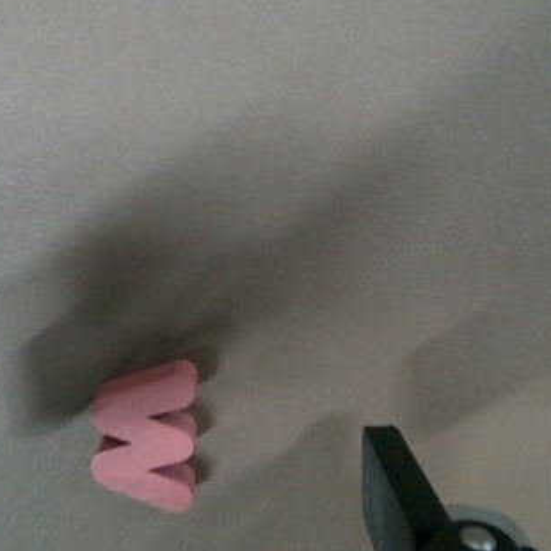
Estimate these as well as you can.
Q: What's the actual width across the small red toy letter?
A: 2.1 cm
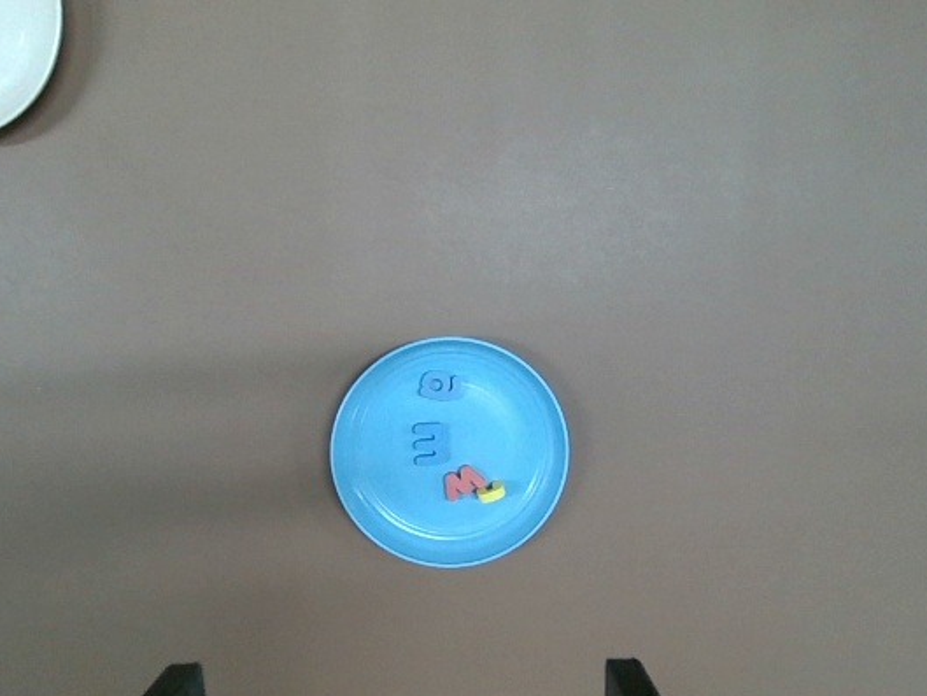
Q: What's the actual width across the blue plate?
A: 19.8 cm
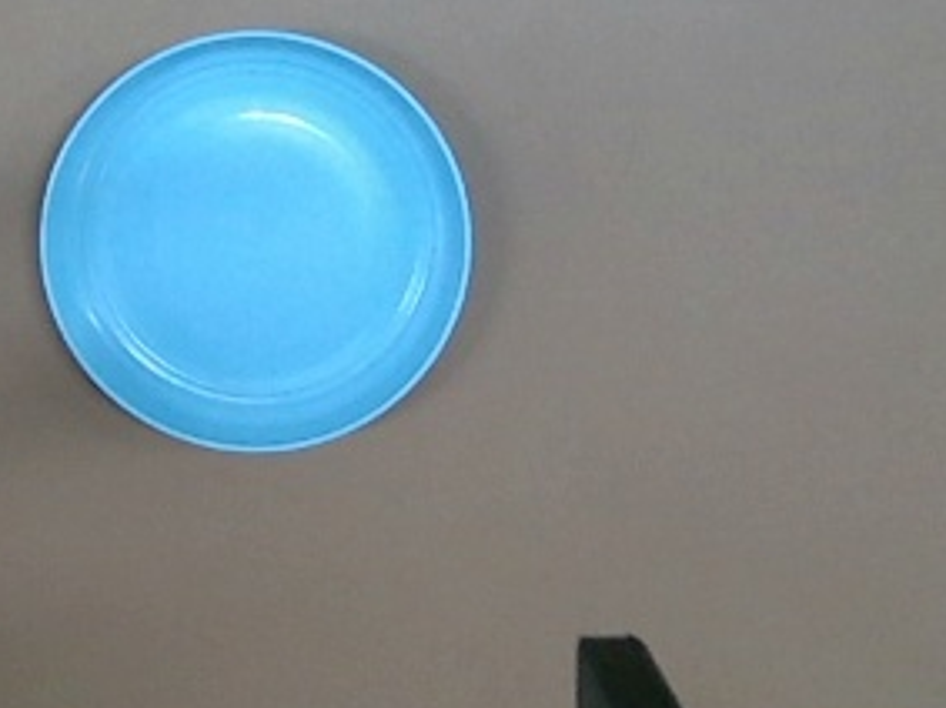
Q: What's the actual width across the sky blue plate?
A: 19.7 cm
